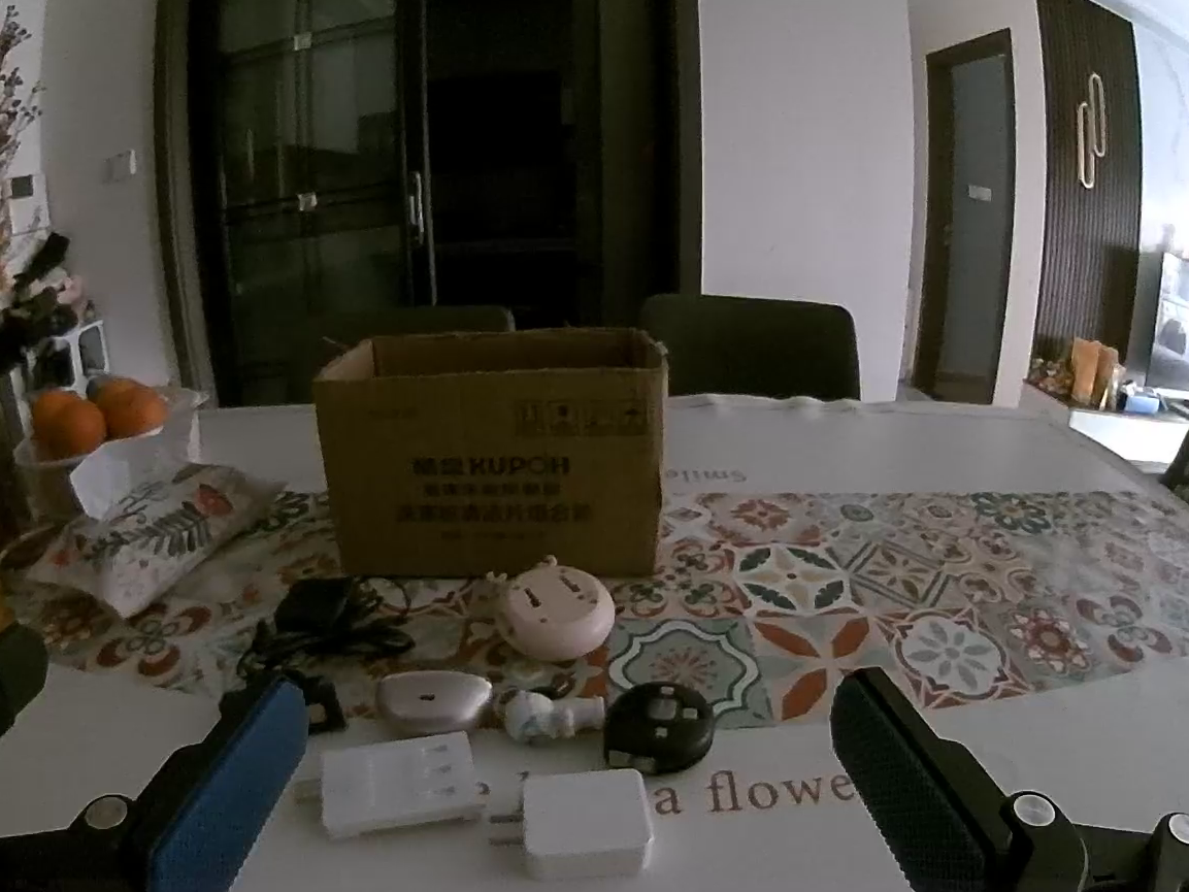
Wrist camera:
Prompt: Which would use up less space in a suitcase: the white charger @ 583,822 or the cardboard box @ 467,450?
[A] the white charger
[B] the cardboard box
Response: A

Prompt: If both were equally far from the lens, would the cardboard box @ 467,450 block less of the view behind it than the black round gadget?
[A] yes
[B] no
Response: B

